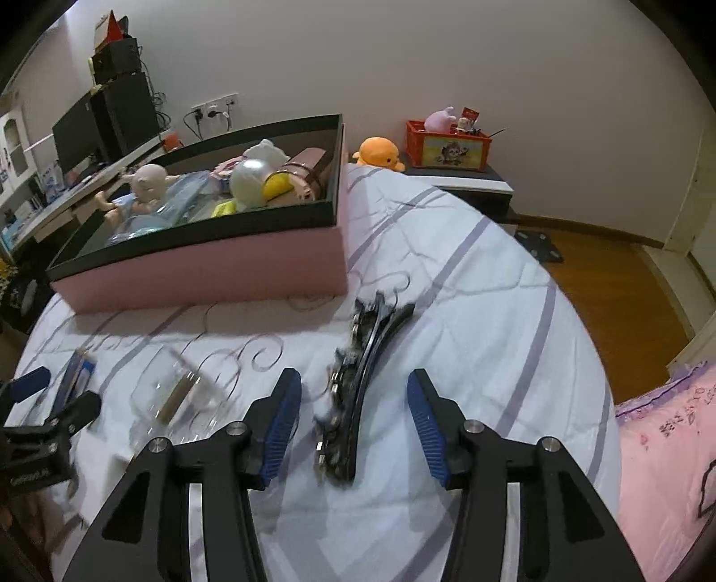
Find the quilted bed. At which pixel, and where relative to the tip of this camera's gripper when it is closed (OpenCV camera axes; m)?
(470,286), offset (0.069, -0.049, 0.023)

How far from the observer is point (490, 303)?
0.14 metres

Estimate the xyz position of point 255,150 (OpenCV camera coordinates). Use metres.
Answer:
(-0.089, -0.143, 0.212)

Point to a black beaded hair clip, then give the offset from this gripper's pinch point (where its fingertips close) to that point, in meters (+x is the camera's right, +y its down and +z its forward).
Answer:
[358,385], offset (0.002, -0.003, -0.015)

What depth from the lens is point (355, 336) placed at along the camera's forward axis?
135 millimetres

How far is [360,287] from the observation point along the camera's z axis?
159 millimetres

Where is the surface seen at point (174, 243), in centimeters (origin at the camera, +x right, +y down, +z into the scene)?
(-9.8, -3.5, 12.6)

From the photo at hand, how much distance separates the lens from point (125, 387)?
123 millimetres

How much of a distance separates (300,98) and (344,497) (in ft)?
4.21

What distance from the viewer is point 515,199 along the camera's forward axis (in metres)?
1.27

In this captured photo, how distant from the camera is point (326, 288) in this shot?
155mm

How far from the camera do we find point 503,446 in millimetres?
66

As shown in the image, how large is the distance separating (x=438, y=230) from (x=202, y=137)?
4.380ft

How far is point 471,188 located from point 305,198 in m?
0.91

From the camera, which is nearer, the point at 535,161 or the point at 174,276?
the point at 174,276

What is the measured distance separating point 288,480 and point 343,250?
0.11 meters

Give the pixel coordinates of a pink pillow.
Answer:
(667, 470)

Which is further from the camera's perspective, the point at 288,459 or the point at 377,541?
the point at 288,459

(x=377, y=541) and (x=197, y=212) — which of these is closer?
(x=377, y=541)

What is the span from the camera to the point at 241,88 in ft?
2.76
